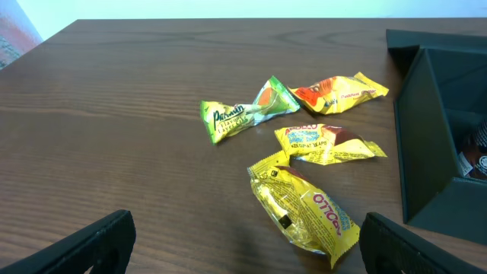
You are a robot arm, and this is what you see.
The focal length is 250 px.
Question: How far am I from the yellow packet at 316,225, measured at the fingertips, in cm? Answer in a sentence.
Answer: From the end effector fingertips to the yellow packet at 316,225 it is 12.6 centimetres.

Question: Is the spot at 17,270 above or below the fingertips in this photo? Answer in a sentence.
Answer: In the photo, the spot at 17,270 is below the fingertips.

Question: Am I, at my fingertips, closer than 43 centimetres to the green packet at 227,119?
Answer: Yes

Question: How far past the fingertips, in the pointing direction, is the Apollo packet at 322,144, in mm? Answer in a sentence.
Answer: The axial distance from the jaws to the Apollo packet at 322,144 is 164 millimetres.

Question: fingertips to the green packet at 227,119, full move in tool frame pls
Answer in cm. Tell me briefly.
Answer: Shift 2.1 centimetres left, 3.7 centimetres down and 20.2 centimetres forward.

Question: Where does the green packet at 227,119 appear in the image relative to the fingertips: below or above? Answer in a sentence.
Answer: In the image, the green packet at 227,119 is above the fingertips.

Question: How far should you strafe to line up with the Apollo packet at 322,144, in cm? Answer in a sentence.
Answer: Lining my fingers up with the Apollo packet at 322,144 takes a sideways move of 8.3 centimetres right.

